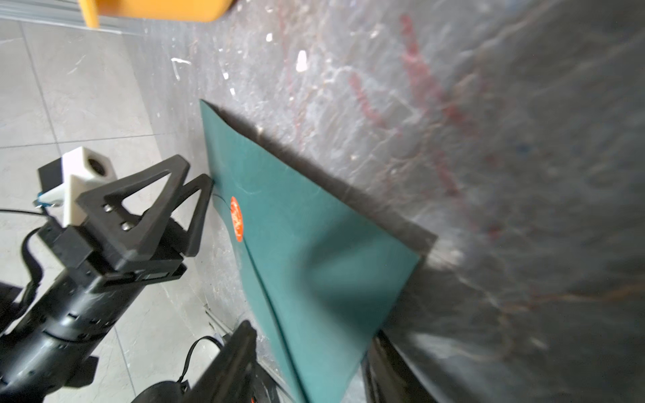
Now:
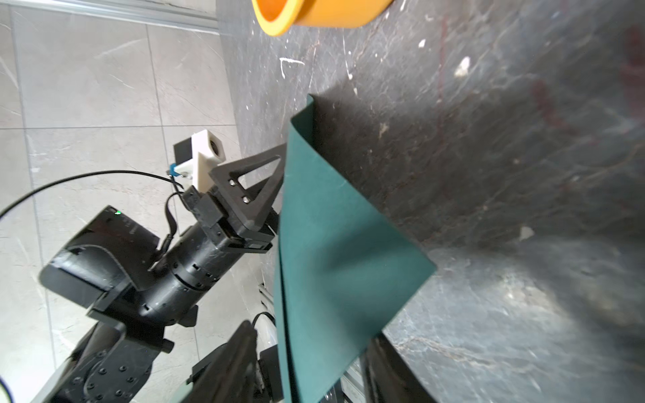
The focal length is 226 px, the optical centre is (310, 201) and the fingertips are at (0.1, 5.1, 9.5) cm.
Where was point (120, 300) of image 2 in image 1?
out of view
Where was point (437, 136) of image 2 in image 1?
[297, 136]
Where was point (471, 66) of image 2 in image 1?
[307, 60]
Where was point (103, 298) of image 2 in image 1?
out of view
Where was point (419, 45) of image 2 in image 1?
[267, 39]
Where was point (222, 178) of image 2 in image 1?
[94, 204]
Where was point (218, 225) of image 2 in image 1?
[87, 263]
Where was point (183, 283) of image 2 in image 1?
[57, 340]
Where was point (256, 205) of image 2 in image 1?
[139, 231]
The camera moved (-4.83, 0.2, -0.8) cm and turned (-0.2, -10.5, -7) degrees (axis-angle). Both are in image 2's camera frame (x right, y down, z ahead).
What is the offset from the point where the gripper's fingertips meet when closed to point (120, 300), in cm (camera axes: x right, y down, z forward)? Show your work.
Match in image 1: out of view, so can't triangulate
Depth ≈ 19.3 cm
Right of the camera ≈ -16.3 cm
Down from the camera ≈ 7.8 cm
From the fingertips = (right, down, depth) − fingertips = (-16.3, 7.8, 19.3) − (0.1, 5.1, 9.5) = (-16.4, 2.7, 9.8) cm
Between the fingers? no
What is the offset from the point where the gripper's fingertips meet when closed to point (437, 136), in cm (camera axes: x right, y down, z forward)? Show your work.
Match in image 1: (297, 136)
Lens distortion: small
With the camera's turn undone = (297, 136) rotated by (0.2, 10.5, 7) degrees = (347, 136)
Shift in x = 347 − 437 = -90 px
Pixels from centre = 347 − 310 = 37 px
Depth = (focal length × move right − pixels from centre × move ahead) ÷ shift = (226 × (-4.83) − 37 × (-0.8)) ÷ (-90) = (-1091.58 − (-29.6)) ÷ (-90) = -1061.98 ÷ (-90) = 11.8 cm
Right of the camera ≈ 6.7 cm
Down from the camera ≈ -3.2 cm
From the fingertips = (right, down, depth) − fingertips = (6.7, -3.2, 11.8) − (0.1, 5.1, 9.5) = (6.6, -8.3, 2.3) cm
Between the fingers? no
